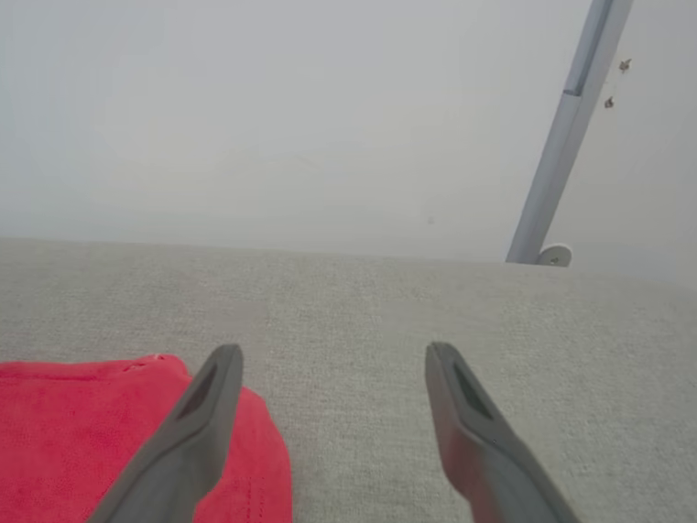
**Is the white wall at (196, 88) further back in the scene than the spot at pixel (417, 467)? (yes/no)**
Yes.

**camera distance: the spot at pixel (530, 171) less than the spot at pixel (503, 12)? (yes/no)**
No.

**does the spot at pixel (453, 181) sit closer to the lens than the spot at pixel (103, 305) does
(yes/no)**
No.

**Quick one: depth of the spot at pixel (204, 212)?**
509mm.

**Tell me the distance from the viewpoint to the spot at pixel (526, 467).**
71mm.

